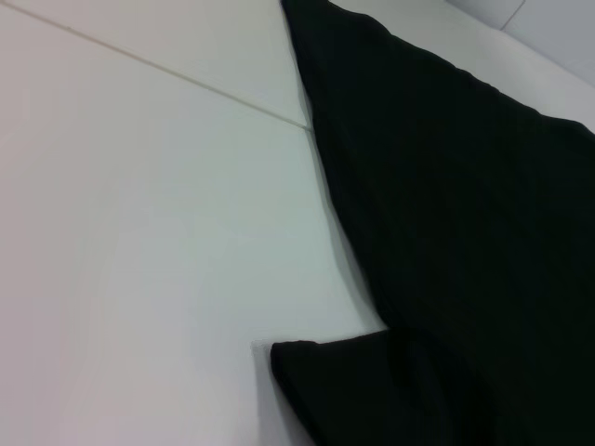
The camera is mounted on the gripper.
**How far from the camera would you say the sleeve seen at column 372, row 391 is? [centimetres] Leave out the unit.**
24

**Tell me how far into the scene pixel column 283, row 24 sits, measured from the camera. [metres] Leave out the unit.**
0.48

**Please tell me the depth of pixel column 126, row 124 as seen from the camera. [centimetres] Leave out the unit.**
28

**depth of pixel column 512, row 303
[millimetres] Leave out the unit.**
353

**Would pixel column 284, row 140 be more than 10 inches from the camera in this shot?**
yes

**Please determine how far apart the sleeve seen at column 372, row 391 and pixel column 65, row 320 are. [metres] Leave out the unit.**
0.12

